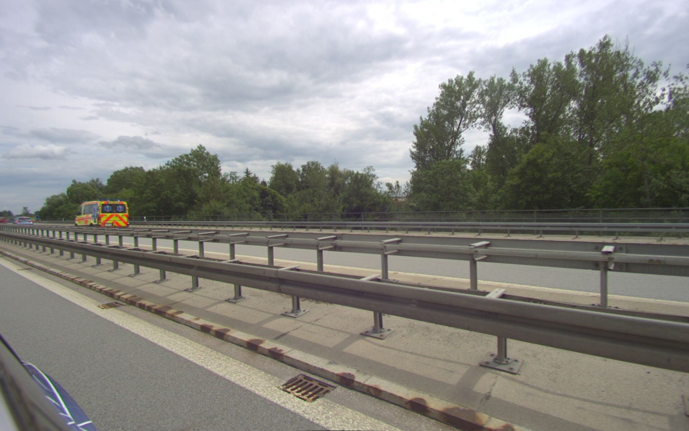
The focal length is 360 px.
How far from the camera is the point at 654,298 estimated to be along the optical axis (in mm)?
4420

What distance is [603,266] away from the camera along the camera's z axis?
156 inches

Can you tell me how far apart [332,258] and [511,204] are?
31.8 meters

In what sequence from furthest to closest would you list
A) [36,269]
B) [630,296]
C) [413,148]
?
[413,148] → [36,269] → [630,296]

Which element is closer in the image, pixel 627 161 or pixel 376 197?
pixel 627 161

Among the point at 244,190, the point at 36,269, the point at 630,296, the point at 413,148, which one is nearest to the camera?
the point at 630,296

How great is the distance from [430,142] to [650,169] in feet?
100

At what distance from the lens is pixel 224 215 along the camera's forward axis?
49.9 meters

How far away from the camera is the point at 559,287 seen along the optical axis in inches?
200

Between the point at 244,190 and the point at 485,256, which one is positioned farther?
the point at 244,190

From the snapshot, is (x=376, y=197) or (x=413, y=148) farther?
(x=376, y=197)

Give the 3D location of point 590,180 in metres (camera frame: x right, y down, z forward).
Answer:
(23.36, -3.06, 33.26)

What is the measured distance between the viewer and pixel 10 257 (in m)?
14.0

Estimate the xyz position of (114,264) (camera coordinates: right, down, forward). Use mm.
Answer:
(-6234, 1351, 9943)

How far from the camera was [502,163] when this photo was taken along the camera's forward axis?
173 feet

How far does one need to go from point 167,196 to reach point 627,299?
69.3 metres

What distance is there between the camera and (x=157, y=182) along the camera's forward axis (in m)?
65.2

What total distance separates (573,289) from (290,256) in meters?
6.63

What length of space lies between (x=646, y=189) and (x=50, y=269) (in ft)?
119

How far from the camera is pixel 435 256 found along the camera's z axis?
17.1 ft

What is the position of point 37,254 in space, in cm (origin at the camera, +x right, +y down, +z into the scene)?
(-1203, 153, 1428)

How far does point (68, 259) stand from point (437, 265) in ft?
38.6

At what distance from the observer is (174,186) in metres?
70.8
